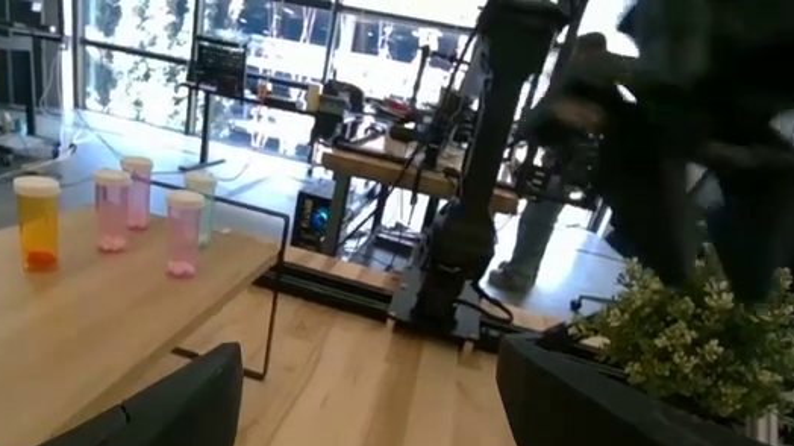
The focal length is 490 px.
The arm sets a ruler down so it separates the bushy potted plant @ [705, 349] from the white cap @ [32, 187]. Which side of the ruler is the bushy potted plant @ [705, 349] on in the image, right or left?
Right.
To pass between the white cap @ [32, 187] and the bushy potted plant @ [705, 349] without going around either, which side of the white cap @ [32, 187] should the fingers skim past, right or left?
Right.
If you rotated this photo by 180 degrees, would the bushy potted plant @ [705, 349] be the lower of the two, compared with the white cap @ [32, 187]?
No.
